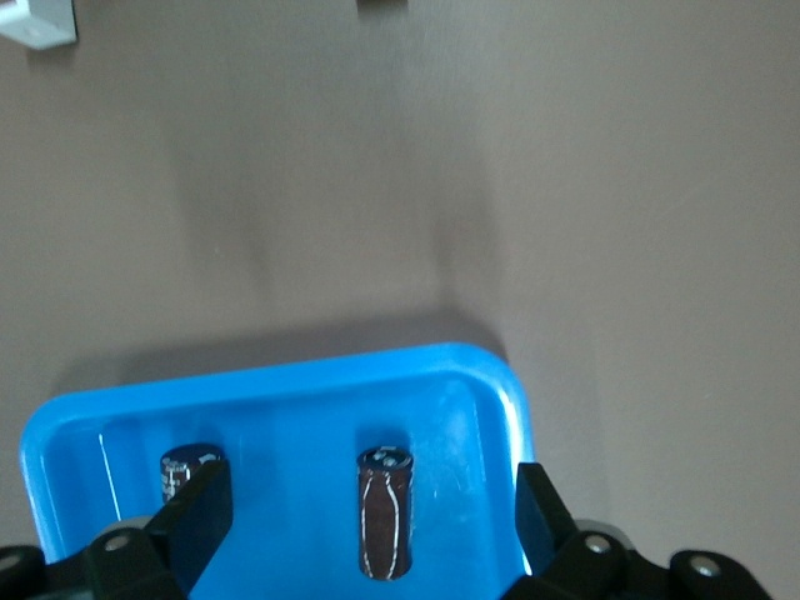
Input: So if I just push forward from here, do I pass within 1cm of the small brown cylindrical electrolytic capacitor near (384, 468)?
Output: No.
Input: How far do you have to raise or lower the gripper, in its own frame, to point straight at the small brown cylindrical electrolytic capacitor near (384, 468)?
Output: Down by 2.7cm.
